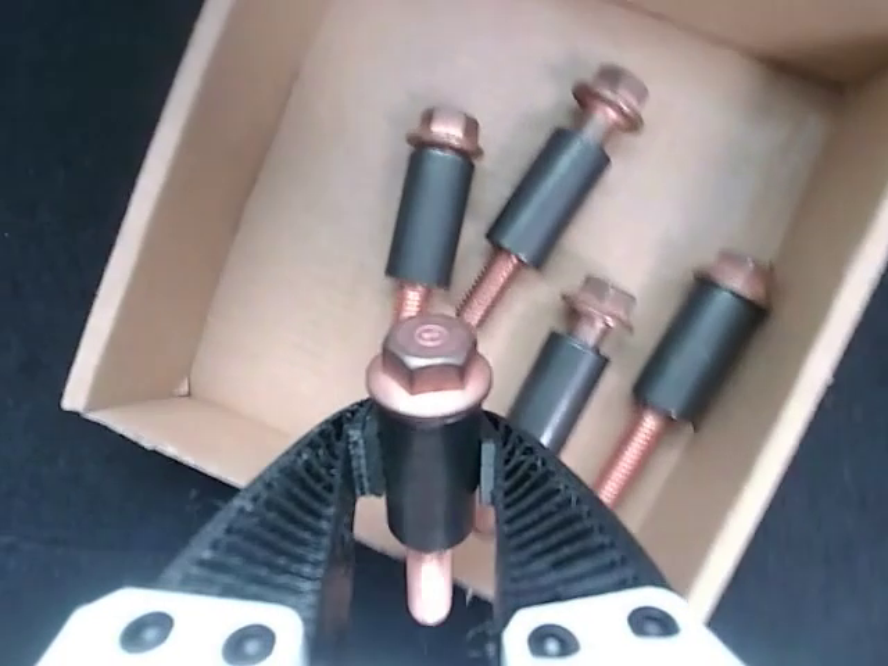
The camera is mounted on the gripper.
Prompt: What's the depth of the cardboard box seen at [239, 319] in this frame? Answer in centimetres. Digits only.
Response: 17.9

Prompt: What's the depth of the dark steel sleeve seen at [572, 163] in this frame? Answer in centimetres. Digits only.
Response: 15.6

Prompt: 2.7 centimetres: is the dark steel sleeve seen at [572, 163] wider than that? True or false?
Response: false

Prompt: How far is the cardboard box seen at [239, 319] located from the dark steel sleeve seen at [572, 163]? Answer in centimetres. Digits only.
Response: 10.0

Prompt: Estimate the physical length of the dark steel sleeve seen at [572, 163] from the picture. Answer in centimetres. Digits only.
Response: 3.3

